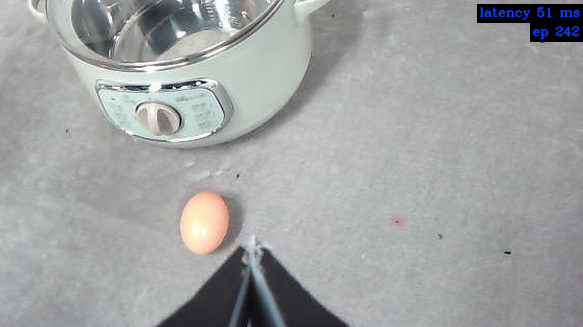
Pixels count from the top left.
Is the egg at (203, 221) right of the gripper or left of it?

left

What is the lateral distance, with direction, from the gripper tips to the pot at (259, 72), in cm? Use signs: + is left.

-0.3

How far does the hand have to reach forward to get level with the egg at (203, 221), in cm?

25.1

